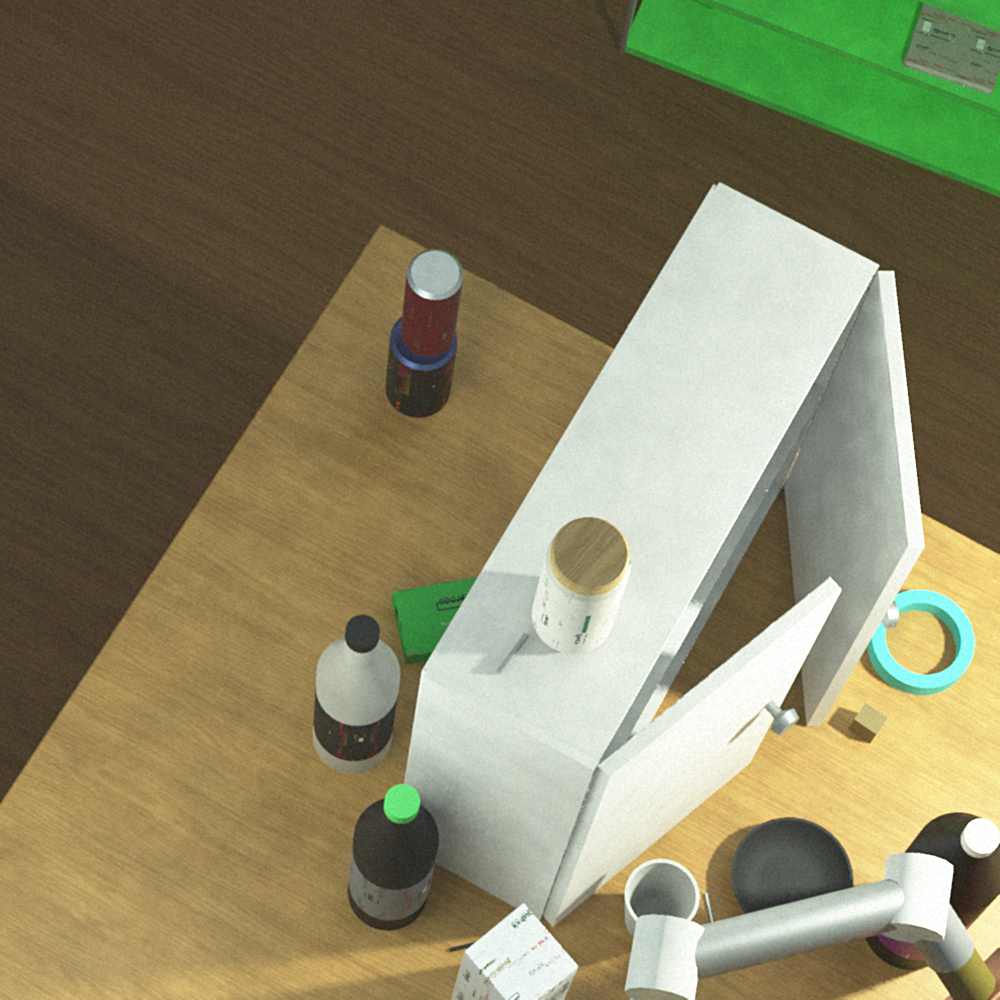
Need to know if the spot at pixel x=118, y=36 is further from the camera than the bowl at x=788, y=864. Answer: Yes
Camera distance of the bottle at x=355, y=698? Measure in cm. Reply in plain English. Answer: Close to 262cm.
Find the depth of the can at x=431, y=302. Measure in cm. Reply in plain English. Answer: I'd estimate 273cm.
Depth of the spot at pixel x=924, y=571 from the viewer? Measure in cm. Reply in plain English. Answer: Approximately 293cm.
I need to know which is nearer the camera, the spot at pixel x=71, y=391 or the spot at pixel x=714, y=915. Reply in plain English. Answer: The spot at pixel x=714, y=915 is closest.
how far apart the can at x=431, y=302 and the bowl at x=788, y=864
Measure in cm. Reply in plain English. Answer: Close to 64cm.
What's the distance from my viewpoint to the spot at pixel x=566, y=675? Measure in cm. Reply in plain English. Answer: The spot at pixel x=566, y=675 sits about 235cm away.
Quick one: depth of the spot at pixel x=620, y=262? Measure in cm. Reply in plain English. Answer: It's about 384cm away.
